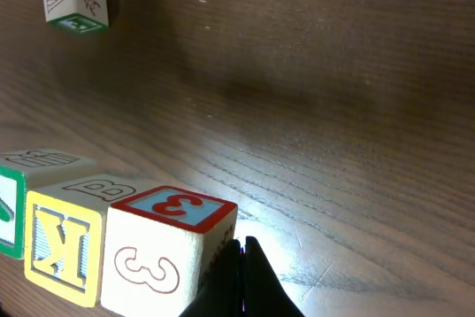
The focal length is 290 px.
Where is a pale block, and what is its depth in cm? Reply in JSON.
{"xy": [170, 225], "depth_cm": 7.7}
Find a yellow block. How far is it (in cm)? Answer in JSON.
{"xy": [62, 215], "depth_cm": 8.9}
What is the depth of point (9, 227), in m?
0.101
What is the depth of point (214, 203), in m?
0.098
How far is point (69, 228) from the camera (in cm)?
8.8
